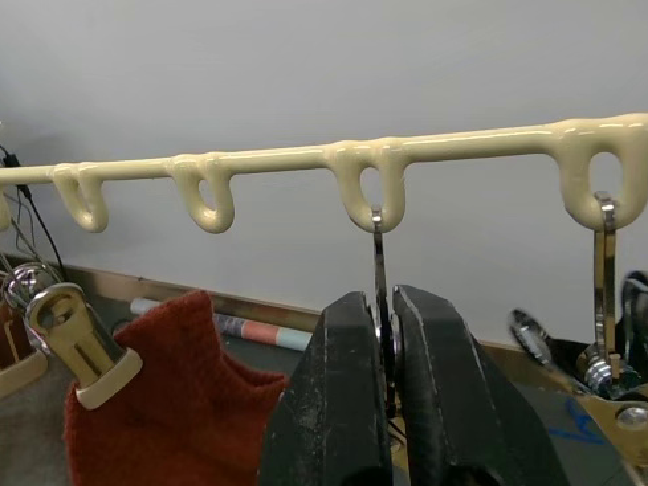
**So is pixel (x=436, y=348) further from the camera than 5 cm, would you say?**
yep

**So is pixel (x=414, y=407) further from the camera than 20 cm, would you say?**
nope

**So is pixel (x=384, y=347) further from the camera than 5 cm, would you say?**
yep

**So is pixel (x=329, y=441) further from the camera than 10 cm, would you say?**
nope

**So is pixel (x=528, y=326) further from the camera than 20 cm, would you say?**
nope

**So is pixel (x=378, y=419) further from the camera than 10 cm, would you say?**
nope

